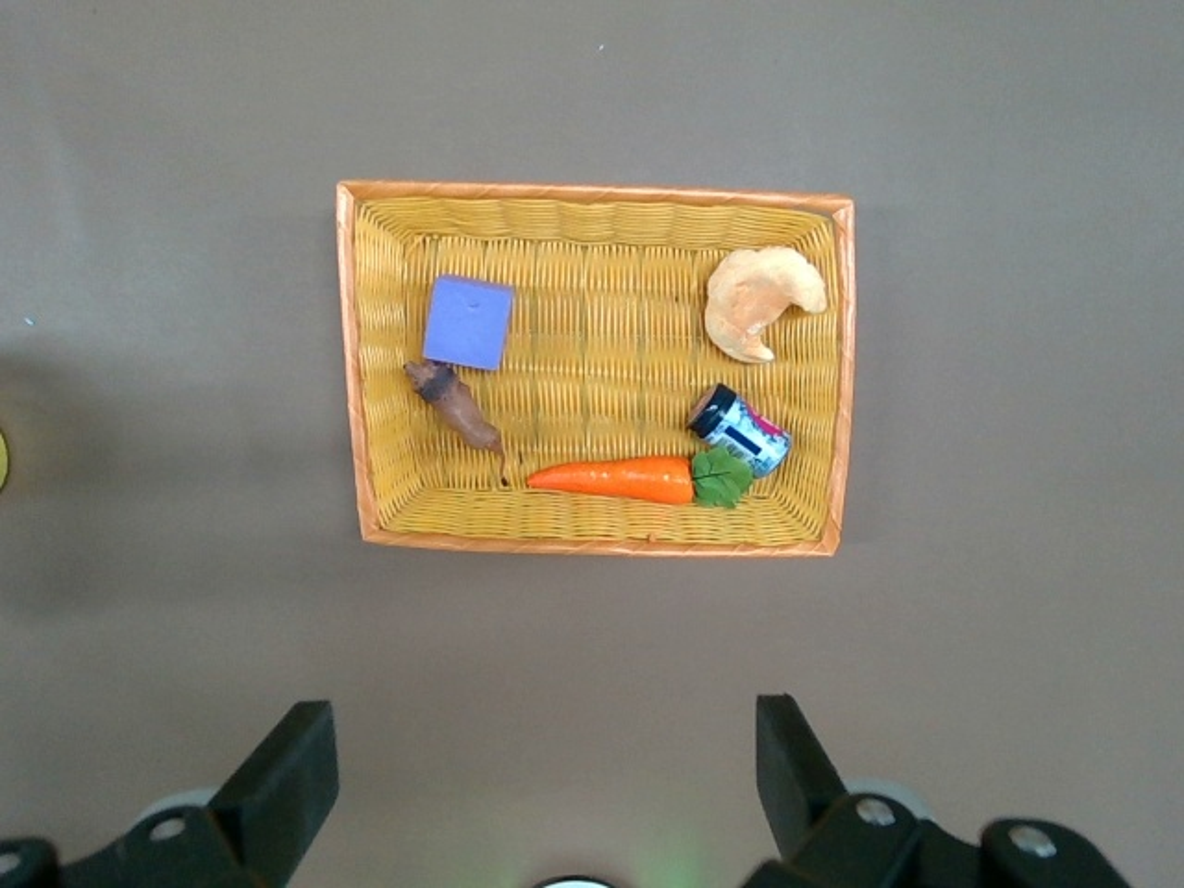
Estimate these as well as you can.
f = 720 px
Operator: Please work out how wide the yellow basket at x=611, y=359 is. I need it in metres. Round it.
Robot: Around 0.37 m
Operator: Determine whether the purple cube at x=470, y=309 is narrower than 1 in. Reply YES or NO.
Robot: NO
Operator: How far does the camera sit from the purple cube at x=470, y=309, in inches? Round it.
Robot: Around 21 in
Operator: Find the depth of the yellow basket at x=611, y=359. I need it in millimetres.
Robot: Around 577 mm
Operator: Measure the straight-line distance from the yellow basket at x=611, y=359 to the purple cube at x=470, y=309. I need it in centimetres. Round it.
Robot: Around 12 cm
